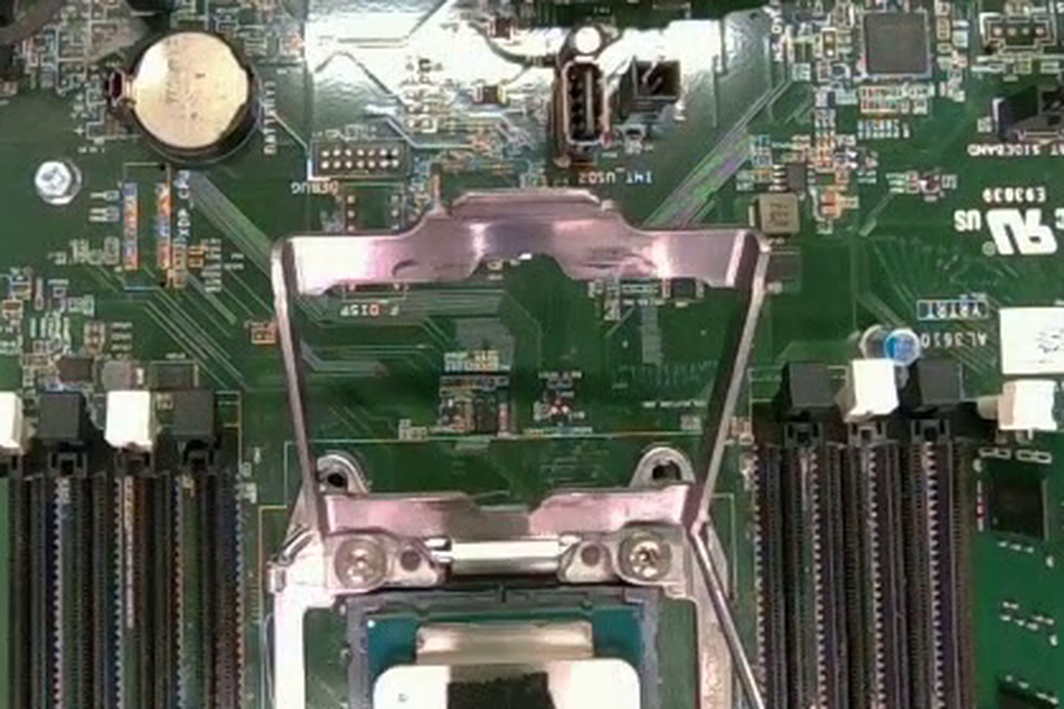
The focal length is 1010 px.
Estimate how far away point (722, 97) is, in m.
0.175
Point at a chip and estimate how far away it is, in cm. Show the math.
Pixel: (892, 36)
Opposite edges: (864, 43), (928, 43)
Size in the image = 928 - 864 = 64 px
Real size: about 1.1 cm
Depth = focal length * real size / size in the image = 1010 * 1.1 / 64 = 17.4 cm
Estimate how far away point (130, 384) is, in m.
0.170
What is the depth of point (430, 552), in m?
0.164
